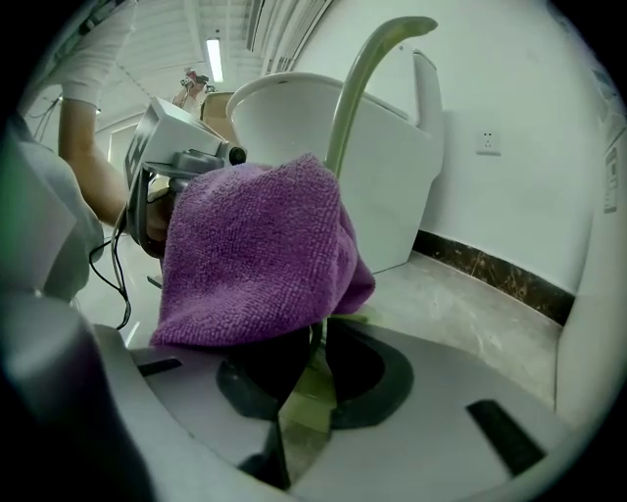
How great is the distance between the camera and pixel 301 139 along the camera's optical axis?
8.01 inches

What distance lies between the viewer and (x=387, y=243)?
38.1 centimetres

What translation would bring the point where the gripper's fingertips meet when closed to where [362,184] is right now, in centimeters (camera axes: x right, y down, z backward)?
(10.0, -17.7, -16.7)

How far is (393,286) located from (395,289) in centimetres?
1.2

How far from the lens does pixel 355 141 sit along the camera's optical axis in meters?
0.228

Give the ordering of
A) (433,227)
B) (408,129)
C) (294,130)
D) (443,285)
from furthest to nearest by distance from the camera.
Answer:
(433,227), (443,285), (408,129), (294,130)

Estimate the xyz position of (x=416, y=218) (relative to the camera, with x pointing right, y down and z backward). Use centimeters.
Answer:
(30.2, -8.7, -38.8)

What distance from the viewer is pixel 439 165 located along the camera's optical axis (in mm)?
335

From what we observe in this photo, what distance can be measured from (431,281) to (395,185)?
29.1cm

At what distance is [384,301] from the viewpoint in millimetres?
295

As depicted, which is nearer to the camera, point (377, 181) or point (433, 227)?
point (377, 181)

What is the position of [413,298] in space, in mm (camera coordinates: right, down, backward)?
(227, 120, -296)

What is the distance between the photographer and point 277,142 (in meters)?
0.208

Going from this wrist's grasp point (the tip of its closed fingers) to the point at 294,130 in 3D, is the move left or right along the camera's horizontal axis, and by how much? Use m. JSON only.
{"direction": "left", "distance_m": 0.028}

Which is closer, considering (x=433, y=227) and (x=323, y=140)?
(x=323, y=140)

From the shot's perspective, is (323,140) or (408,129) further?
(408,129)

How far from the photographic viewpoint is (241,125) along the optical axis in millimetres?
221

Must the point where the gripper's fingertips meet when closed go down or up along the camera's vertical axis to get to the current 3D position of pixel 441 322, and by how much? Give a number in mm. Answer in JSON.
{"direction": "down", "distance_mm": 95}

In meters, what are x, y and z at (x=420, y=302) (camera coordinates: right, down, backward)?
(0.238, 0.126, -0.283)

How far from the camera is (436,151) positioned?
0.308 meters

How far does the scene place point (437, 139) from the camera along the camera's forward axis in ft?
0.961

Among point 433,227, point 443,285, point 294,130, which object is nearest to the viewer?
point 294,130

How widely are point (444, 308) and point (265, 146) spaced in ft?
1.597

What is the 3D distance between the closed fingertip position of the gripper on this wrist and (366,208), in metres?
0.266

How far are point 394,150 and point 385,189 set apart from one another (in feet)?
0.292

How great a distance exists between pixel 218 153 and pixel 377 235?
350 mm

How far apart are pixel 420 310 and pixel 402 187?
0.284m
